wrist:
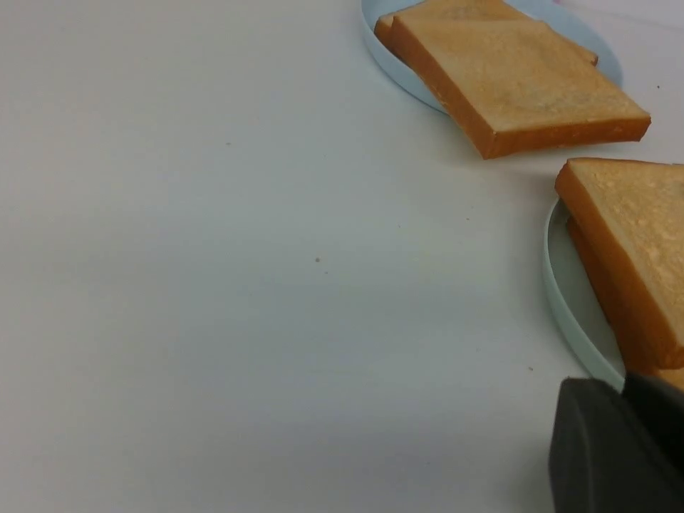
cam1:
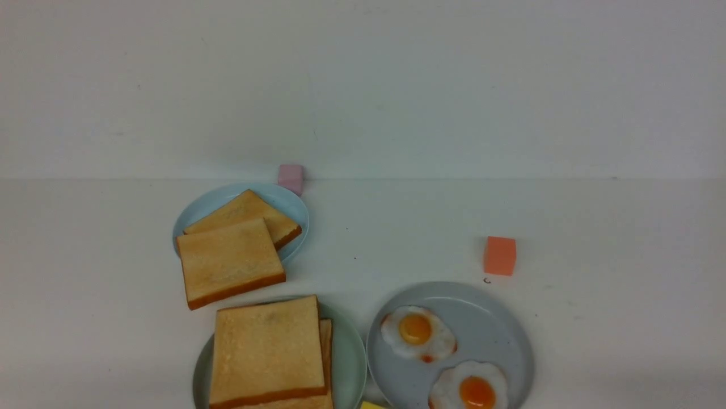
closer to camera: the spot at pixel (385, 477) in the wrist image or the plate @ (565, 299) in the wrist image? the spot at pixel (385, 477) in the wrist image
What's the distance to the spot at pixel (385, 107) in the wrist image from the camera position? around 381 mm
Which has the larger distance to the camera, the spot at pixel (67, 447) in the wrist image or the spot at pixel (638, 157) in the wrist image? the spot at pixel (638, 157) in the wrist image
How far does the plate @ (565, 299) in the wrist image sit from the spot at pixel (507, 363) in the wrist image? around 50 mm
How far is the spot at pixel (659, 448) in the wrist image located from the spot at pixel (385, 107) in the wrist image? around 311 mm
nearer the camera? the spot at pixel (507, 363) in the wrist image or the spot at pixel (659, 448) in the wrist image the spot at pixel (659, 448) in the wrist image
